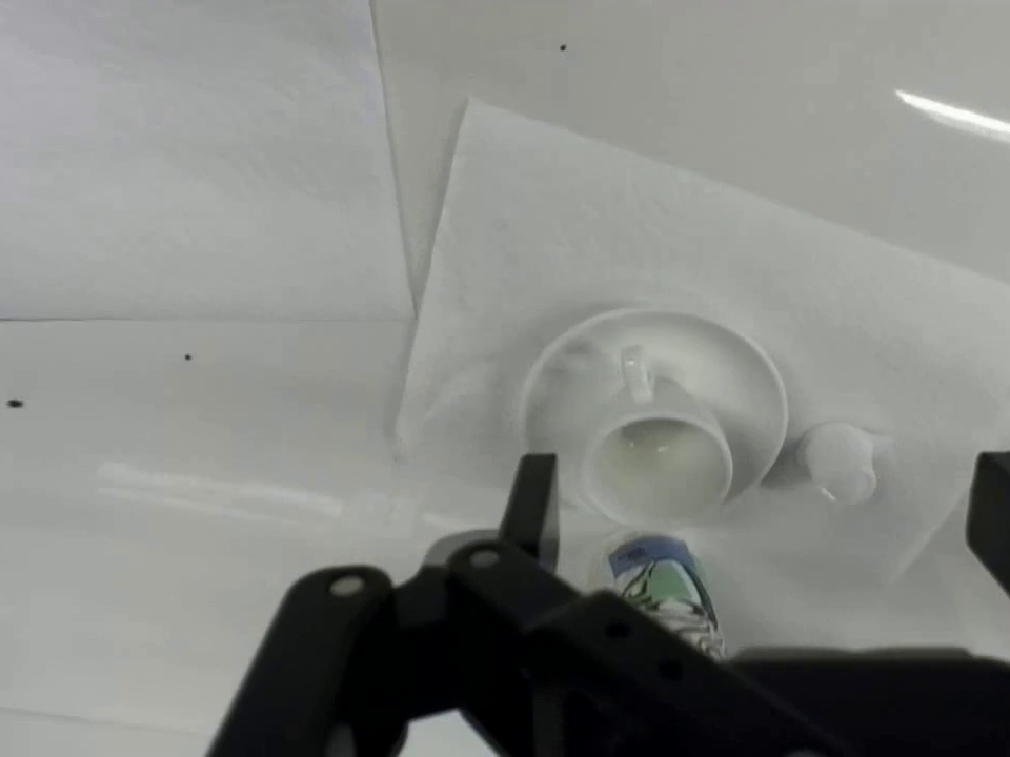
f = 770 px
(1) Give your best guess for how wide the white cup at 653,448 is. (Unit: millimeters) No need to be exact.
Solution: 75 mm
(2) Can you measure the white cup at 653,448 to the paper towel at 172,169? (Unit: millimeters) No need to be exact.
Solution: 236 mm
